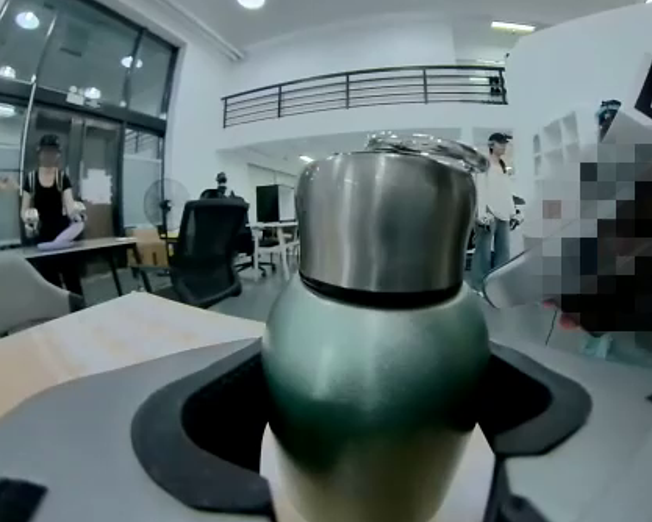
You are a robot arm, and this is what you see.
> For this image, is pixel (225, 300) less than 100 cm away from the camera?
A. Yes
B. No
B. No
> Which of pixel (205, 293) and the steel lid @ (385, 216) is the camera farther from?
A. the steel lid @ (385, 216)
B. pixel (205, 293)
B. pixel (205, 293)
> I want the depth gap: how far behind pixel (374, 322) is pixel (444, 130)?
A. 326.2 cm
B. 200.8 cm
C. 123.6 cm
D. 529.9 cm
A. 326.2 cm
> whether pixel (471, 353) is farther from the viewer than pixel (497, 324)
A. Yes
B. No
B. No
